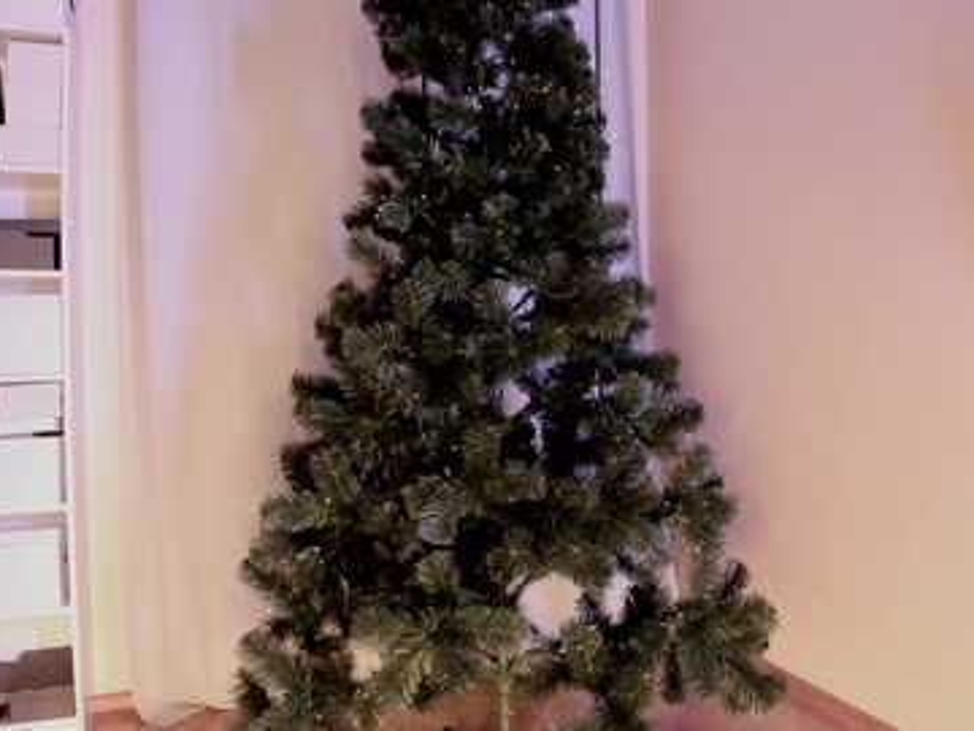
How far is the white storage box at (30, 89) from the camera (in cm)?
148.6
